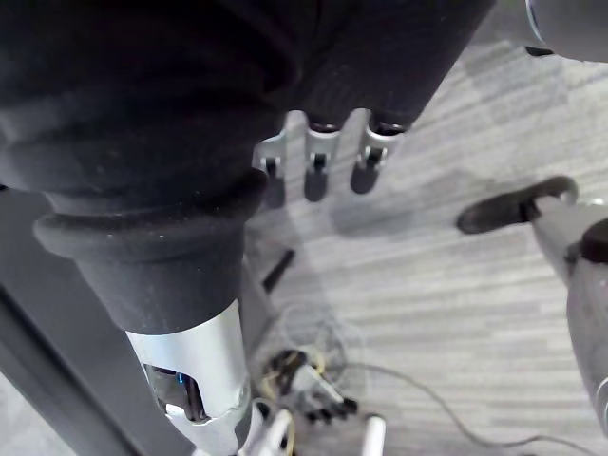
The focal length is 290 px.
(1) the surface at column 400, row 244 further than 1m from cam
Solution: No
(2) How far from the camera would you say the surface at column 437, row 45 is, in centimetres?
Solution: 7cm
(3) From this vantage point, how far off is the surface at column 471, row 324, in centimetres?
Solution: 70cm
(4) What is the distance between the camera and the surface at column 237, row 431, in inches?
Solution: 3in
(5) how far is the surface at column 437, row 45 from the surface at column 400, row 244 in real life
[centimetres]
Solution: 63cm
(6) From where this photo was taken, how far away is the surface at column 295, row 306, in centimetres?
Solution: 87cm
